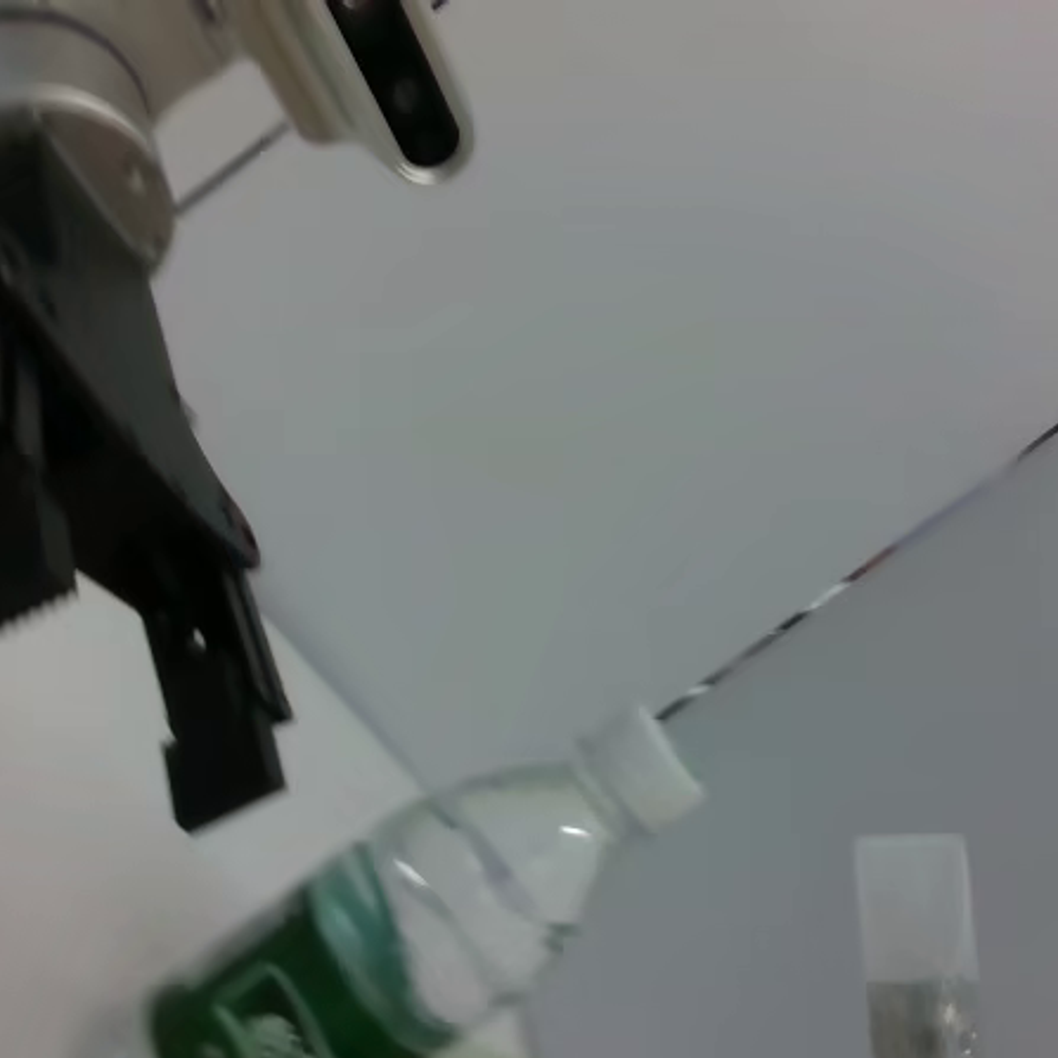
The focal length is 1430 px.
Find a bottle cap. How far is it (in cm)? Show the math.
Position in the image: (628, 751)
Edge pixels: (608, 721), (674, 819)
Span in pixels = √((674 - 608)² + (819 - 721)²) = 118 px
Physical span ≈ 3.0 cm
Distance = focal length · physical span / span in pixels = 1430 · 3.0 / 118 = 36.4 cm
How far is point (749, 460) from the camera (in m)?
0.824
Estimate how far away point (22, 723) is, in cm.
48.0
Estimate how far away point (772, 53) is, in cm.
75.0
